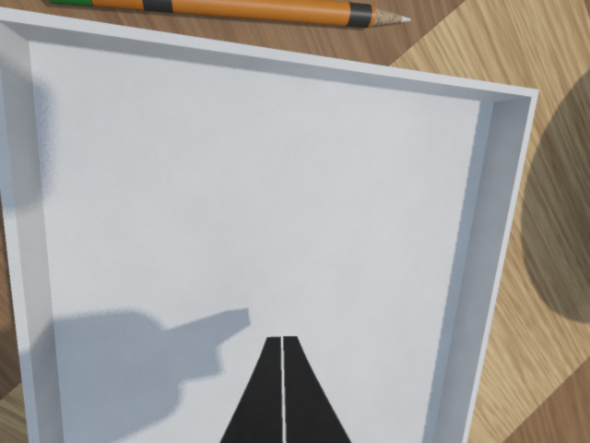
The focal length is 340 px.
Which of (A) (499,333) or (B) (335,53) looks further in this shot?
(A) (499,333)

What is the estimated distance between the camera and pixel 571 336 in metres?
0.232

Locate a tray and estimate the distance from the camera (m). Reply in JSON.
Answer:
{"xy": [246, 230], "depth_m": 0.150}

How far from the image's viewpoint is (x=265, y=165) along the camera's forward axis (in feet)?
0.480

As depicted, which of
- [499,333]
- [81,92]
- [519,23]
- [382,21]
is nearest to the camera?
[81,92]

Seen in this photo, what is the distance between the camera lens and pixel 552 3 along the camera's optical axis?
17.1cm

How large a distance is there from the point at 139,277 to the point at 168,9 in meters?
0.104

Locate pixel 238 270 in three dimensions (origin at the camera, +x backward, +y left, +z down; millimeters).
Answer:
(-153, 26, 22)

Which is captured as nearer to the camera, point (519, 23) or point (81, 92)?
point (81, 92)

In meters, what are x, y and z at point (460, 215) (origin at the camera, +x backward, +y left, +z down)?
(-0.181, -0.088, -0.003)

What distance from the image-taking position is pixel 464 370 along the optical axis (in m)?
0.189

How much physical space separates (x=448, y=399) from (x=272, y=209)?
15.7 cm

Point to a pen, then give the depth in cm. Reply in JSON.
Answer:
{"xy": [261, 10], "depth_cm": 12.8}

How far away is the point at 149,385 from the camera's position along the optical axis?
15.4 cm

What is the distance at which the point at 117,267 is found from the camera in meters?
0.139

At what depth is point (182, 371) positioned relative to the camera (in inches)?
6.16

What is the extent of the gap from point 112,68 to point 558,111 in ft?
0.728

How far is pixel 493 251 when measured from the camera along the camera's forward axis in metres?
0.170

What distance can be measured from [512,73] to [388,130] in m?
0.077
